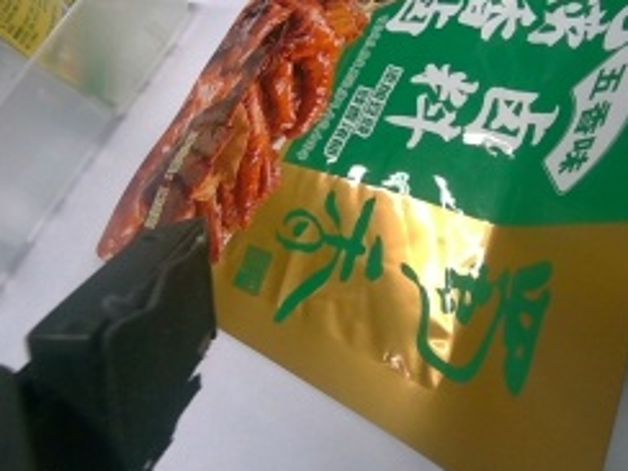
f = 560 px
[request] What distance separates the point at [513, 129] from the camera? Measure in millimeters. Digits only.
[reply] 145
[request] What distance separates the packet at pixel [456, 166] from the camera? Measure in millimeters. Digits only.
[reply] 151
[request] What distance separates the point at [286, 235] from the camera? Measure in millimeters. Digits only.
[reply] 181
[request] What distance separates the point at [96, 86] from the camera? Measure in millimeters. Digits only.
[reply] 286
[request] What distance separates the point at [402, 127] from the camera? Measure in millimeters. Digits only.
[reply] 167
